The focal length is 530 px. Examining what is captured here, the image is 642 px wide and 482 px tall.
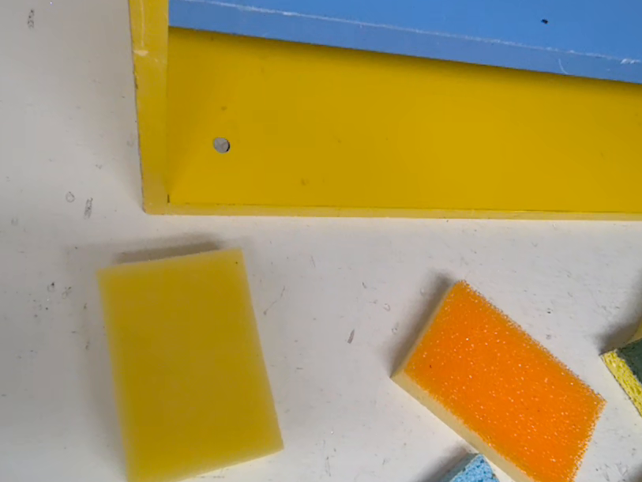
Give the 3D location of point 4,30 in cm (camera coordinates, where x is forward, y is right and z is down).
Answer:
(32.5, -17.9, -11.0)

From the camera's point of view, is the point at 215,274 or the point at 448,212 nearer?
the point at 215,274

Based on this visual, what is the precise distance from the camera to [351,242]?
1.090ft

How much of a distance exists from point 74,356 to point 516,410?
24.0cm

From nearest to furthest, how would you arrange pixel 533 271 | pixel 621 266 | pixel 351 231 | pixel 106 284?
pixel 106 284 → pixel 351 231 → pixel 533 271 → pixel 621 266

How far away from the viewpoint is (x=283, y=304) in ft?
0.999

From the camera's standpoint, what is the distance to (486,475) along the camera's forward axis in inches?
11.04

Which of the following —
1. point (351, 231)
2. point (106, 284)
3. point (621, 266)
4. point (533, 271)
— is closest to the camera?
point (106, 284)

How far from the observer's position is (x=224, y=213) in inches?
12.30

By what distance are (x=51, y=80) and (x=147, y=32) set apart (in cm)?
16.0

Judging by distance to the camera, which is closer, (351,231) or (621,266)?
(351,231)

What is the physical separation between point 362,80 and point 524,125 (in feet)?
0.411

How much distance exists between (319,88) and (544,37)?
0.521 ft

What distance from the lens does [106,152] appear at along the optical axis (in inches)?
12.28

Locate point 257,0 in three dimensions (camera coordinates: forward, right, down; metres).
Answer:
(0.192, -0.021, -0.075)

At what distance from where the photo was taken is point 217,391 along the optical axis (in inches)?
9.74

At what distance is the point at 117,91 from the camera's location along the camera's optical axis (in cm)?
32.9

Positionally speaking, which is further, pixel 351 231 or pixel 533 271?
pixel 533 271

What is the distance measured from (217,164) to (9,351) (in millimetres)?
140

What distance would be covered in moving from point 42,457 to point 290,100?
23.1cm

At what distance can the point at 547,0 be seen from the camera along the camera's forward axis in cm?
23.6

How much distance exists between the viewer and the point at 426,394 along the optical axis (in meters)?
0.291

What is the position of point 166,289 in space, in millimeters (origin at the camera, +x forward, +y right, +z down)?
(259, -74, 23)
